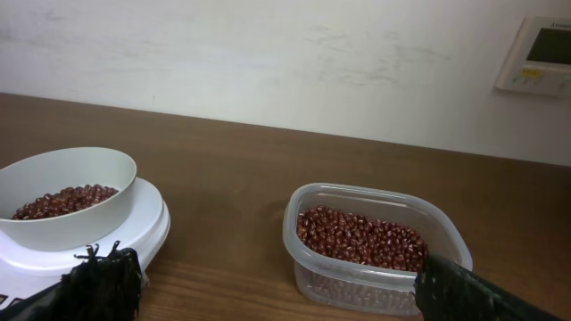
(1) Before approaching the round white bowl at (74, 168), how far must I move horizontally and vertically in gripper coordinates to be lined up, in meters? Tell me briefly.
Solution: The gripper should go 0.227 metres left and 0.066 metres down.
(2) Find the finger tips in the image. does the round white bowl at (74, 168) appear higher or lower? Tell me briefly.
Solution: In the image, the round white bowl at (74, 168) appears higher than the finger tips.
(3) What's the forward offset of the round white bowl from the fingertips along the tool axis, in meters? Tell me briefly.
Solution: About 0.205 metres, forward only.
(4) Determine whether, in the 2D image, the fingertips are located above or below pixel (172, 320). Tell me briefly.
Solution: In the 2D image, the fingertips are above pixel (172, 320).
